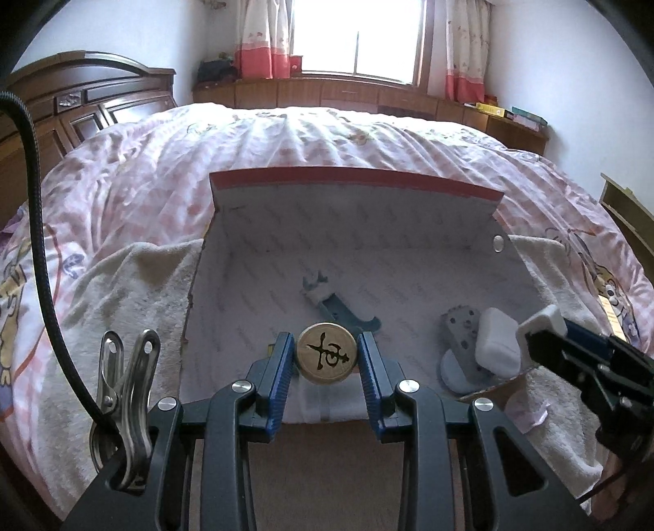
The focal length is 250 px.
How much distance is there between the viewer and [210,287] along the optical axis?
177 mm

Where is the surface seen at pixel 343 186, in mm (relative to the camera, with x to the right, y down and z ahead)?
(12, -71, 195)

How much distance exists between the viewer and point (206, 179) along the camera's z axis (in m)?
0.35

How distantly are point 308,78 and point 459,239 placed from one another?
2219mm

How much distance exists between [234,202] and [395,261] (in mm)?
161

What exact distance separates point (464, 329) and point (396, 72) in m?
3.00

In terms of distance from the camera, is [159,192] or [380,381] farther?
[159,192]

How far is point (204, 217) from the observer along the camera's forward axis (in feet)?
0.98

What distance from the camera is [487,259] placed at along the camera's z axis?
240 millimetres

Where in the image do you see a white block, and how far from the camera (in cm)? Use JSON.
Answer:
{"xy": [497, 341], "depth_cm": 14.4}

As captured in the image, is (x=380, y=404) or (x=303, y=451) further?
(x=303, y=451)

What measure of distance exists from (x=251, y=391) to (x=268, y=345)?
10.3 centimetres

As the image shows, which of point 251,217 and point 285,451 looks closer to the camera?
point 285,451

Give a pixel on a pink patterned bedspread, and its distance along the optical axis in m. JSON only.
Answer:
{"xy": [286, 139], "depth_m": 0.399}

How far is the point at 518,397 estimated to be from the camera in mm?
157

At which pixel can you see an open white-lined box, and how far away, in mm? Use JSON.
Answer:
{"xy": [356, 229], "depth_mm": 234}

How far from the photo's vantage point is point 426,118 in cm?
196.3

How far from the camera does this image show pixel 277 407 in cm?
7.6

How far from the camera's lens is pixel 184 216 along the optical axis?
0.29 meters

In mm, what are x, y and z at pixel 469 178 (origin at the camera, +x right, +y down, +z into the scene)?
(269, -182, 397)
